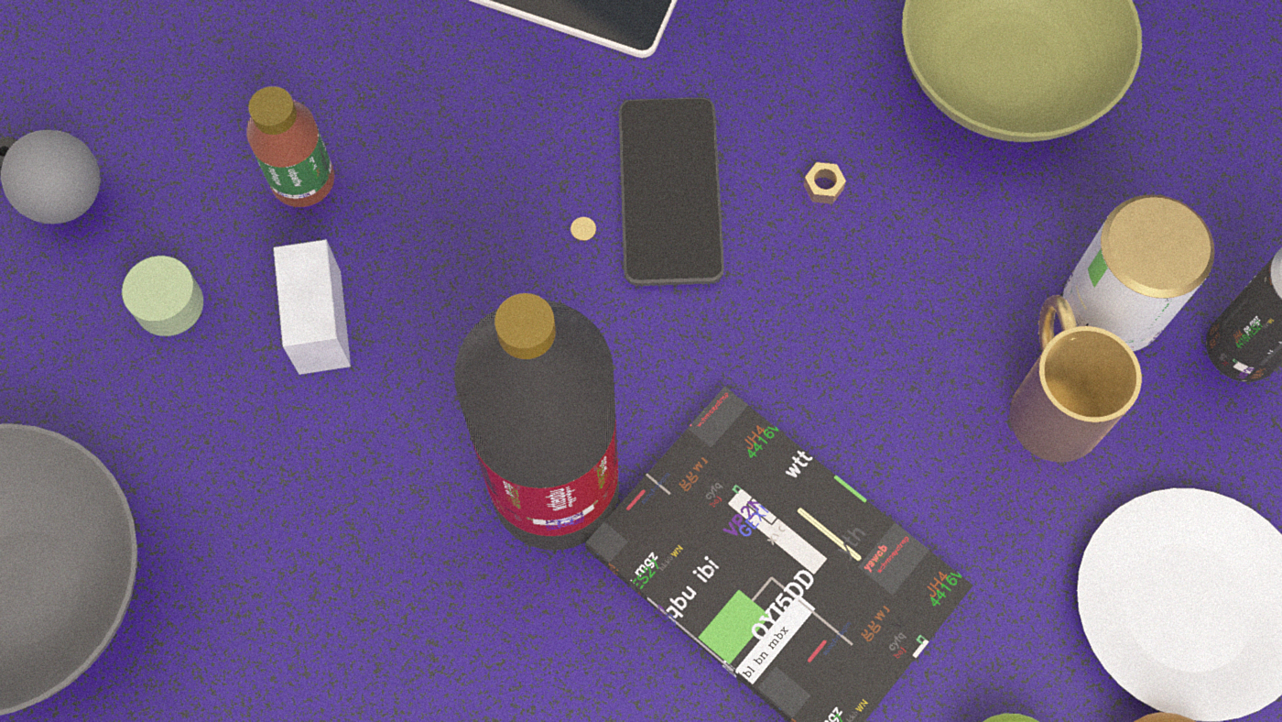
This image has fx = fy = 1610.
Prompt: What is the true 3D distance from point (682, 613) to the bottle near (288, 147)? Roughly is fine. Spell it out.
Response: four hundred fifteen millimetres

Prompt: What is the true 3D distance from the coin near (583, 228) to the book near (777, 567)? Roughly is fine. Spell it out.
Response: two hundred eighty-eight millimetres

Prompt: What is the true 3D distance from point (662, 220) to point (631, 138)? Roughly is fine. Spell it out.
Response: seventy millimetres

